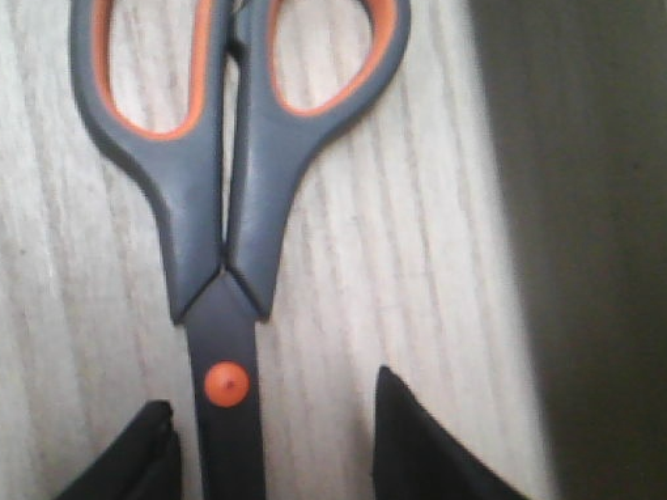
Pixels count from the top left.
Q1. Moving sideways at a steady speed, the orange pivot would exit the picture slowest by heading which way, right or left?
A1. right

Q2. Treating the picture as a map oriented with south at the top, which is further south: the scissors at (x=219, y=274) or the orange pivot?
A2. the scissors

